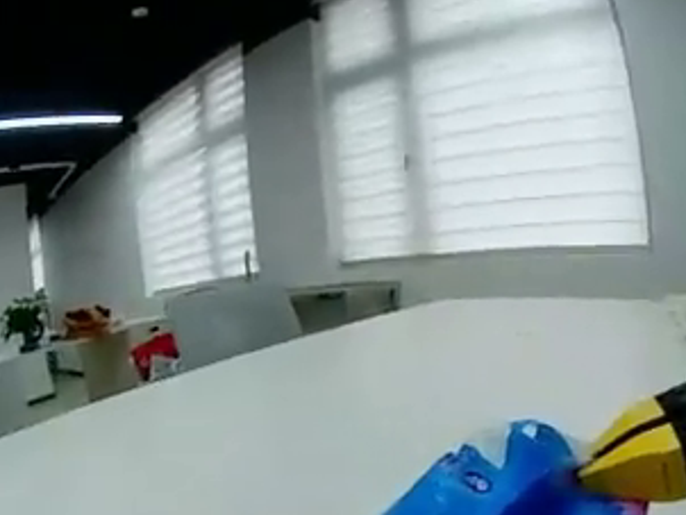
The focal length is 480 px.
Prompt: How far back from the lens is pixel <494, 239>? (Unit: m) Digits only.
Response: 2.13

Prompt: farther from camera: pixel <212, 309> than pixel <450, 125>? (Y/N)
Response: N

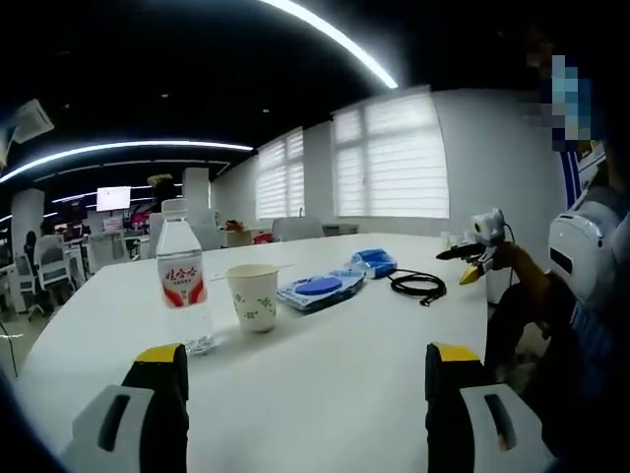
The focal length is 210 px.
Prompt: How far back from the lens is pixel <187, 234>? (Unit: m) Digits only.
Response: 0.19

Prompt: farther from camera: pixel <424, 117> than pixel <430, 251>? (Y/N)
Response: Y

